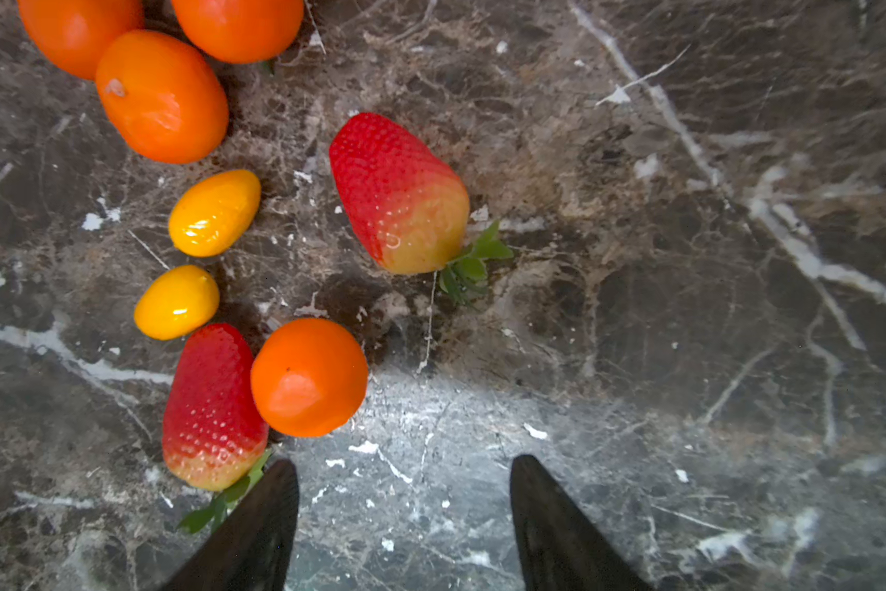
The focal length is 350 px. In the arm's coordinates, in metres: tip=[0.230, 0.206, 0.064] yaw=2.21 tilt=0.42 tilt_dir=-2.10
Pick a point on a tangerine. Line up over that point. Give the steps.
Tangerine: pixel (310, 367)
Going straight down, the gripper lands at: (424, 391)
Error right in the picture ~ -0.036 m
Error up in the picture ~ 0.019 m
Picture right, in the arm's axes = (cos(yaw), sin(yaw)) = (cos(2.21), sin(2.21)) = (-0.597, 0.803)
Picture up, in the arm's axes = (-sin(yaw), cos(yaw)) = (-0.803, -0.597)
Move = error right * picture right + error up * picture up = -0.036 * (-0.597, 0.803) + 0.019 * (-0.803, -0.597) = (0.006, -0.040) m
Target = tip + move = (0.230, 0.206) + (0.006, -0.040) = (0.236, 0.166) m
Distance to move = sqrt(0.006**2 + (-0.040)**2) = 0.040 m
Lined up before moving (within 0.02 m)? 0.040 >= 0.02, so no
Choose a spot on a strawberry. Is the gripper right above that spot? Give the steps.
Strawberry: pixel (214, 442)
Going straight down, the gripper lands at: (424, 391)
Error right in the picture ~ -0.076 m
Error up in the picture ~ -0.011 m
Picture right, in the arm's axes = (cos(yaw), sin(yaw)) = (cos(2.21), sin(2.21)) = (-0.597, 0.803)
Picture up, in the arm's axes = (-sin(yaw), cos(yaw)) = (-0.803, -0.597)
Move = error right * picture right + error up * picture up = -0.076 * (-0.597, 0.803) + (-0.011) * (-0.803, -0.597) = (0.054, -0.054) m
Target = tip + move = (0.230, 0.206) + (0.054, -0.054) = (0.284, 0.152) m
Distance to move = sqrt(0.054**2 + (-0.054)**2) = 0.076 m
Lined up (within 0.02 m)? 0.076 >= 0.02, so no
